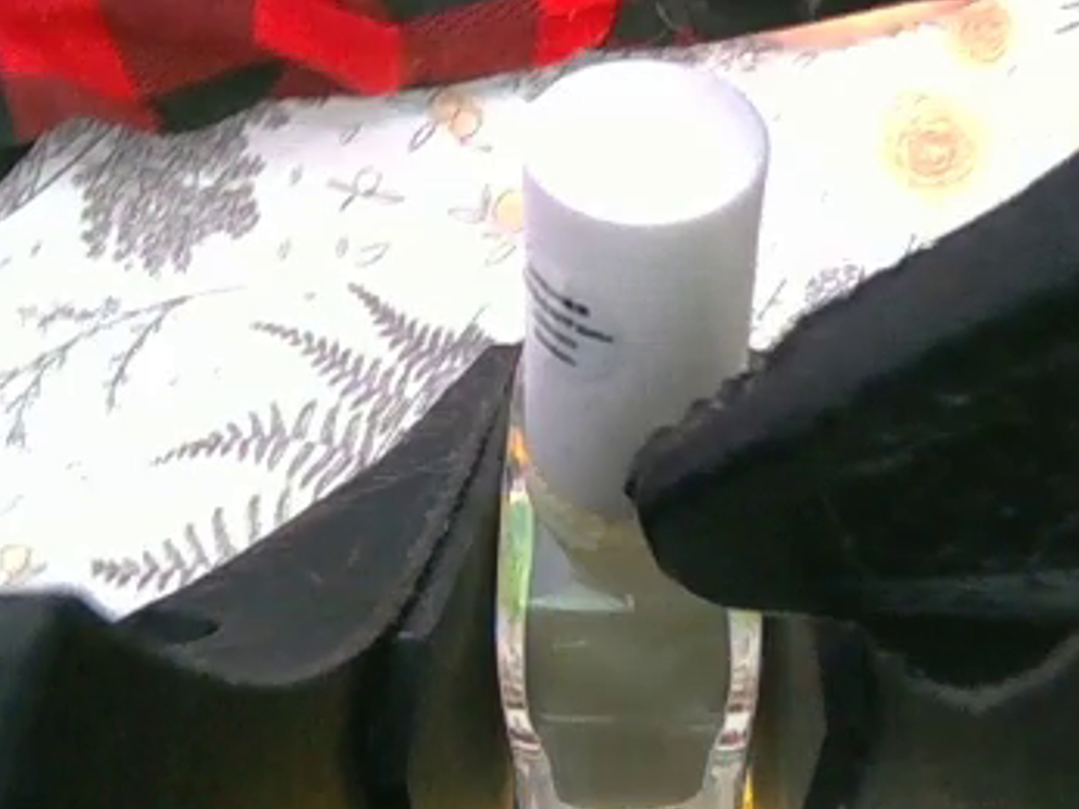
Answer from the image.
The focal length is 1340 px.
On the screen, which way vertically is the small bottle from the white cylindrical cap located at <651, 135>? Up or down? down
Is the 30 mm finger gap wide enough to fit the white cylindrical cap located at <651, 135>? yep
